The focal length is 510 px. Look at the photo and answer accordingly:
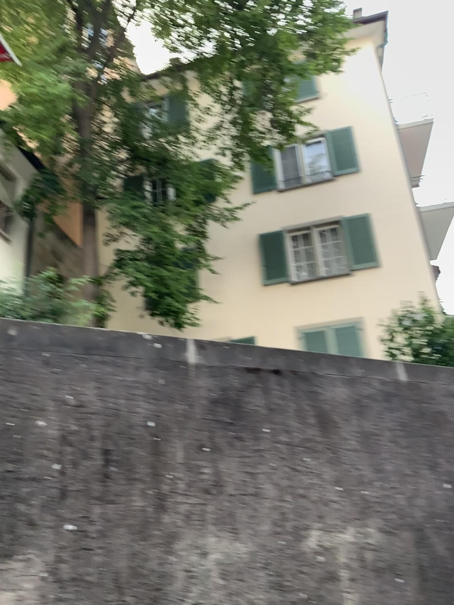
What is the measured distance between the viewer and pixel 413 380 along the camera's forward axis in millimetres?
3756

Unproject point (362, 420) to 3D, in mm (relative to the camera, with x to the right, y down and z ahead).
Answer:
(862, 772, 3270)

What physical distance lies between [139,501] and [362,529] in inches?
53.5

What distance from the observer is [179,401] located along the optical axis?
2.62 metres

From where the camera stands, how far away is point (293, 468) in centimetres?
282

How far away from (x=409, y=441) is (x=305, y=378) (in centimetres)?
91

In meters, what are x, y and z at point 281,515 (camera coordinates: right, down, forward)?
(0.28, 1.12, 2.64)

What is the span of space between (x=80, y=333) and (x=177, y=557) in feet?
3.69

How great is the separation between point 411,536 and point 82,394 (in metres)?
2.14

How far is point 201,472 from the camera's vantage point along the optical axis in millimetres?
2506

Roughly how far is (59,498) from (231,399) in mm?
1041

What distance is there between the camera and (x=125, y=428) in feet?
7.87

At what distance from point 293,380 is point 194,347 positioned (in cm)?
70

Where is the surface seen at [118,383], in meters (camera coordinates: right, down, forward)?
(-0.54, 0.40, 2.48)

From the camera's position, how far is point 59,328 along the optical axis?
2430mm

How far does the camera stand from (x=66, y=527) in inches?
81.9

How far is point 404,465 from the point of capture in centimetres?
329

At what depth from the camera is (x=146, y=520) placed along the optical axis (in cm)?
226
